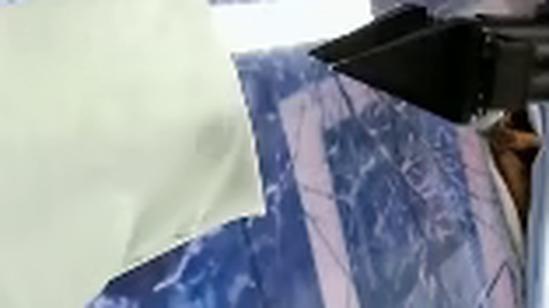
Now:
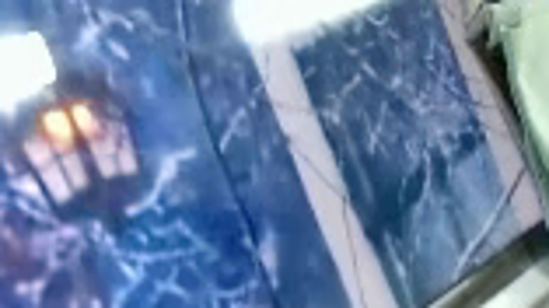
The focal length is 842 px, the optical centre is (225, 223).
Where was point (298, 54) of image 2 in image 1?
[325, 130]
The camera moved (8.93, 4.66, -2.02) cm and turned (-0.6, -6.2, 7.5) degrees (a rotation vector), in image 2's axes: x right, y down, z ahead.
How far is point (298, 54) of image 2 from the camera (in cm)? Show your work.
Match in image 1: (325, 130)
Lens distortion: small
Corrected for the turn = (325, 130) rotated by (0.6, 6.2, -7.5) degrees = (405, 101)
Shift in x = 405 - 298 = 107 px
Pixels from centre = 405 - 225 = 180 px
Depth = (focal length * move right - pixels from centre * move ahead) / shift = (842 * 8.93 - 180 * (-2.02)) / 107 = (7519.06 - (-363.6)) / 107 = 7882.66 / 107 = 73.7 cm
